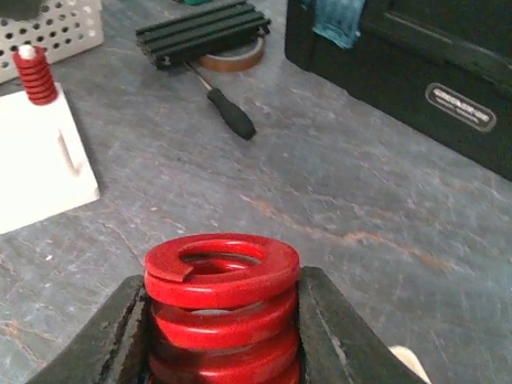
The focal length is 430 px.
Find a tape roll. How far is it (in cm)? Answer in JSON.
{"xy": [243, 59], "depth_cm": 48.0}
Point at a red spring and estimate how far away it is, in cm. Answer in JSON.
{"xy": [224, 351], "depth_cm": 7.6}
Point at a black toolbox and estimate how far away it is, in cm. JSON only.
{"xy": [454, 49], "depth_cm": 34.0}
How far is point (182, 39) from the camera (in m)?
0.470
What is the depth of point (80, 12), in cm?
47.3
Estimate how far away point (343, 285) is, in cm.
31.8
